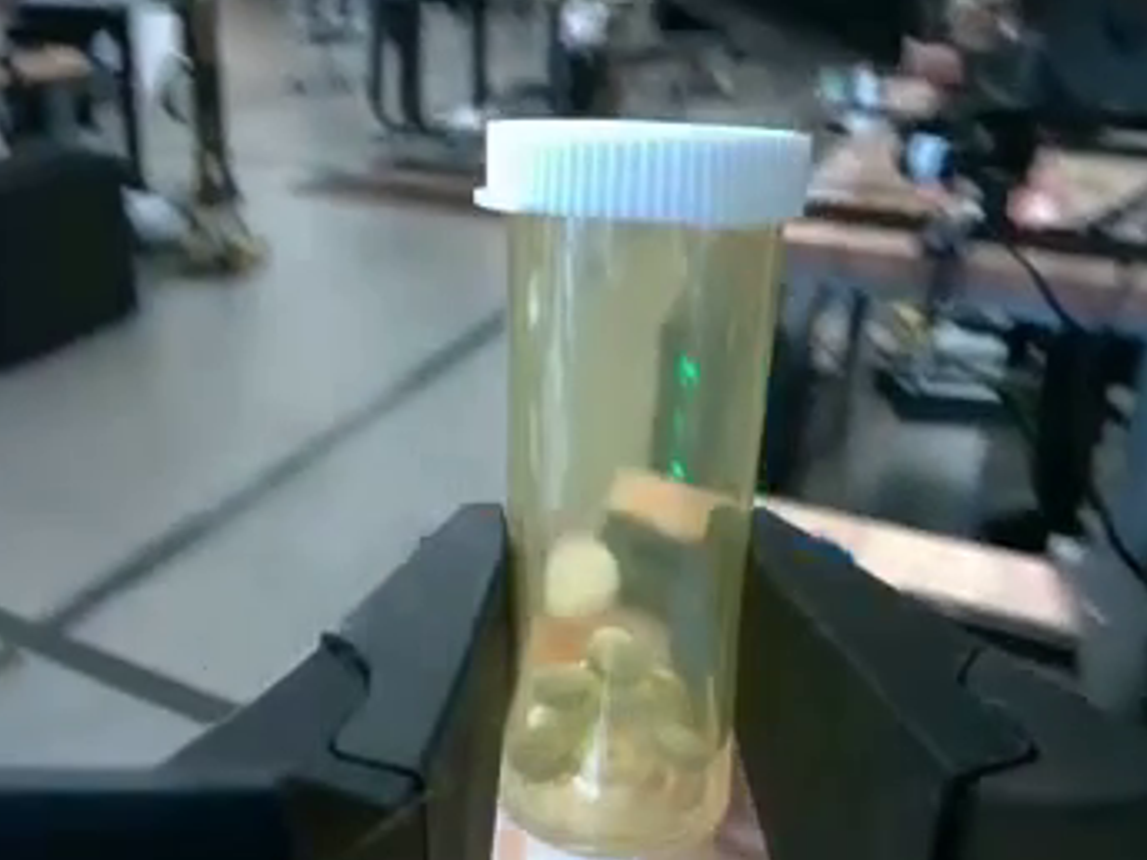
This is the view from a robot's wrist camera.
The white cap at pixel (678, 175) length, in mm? About 26 mm.
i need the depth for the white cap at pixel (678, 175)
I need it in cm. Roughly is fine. About 8 cm.
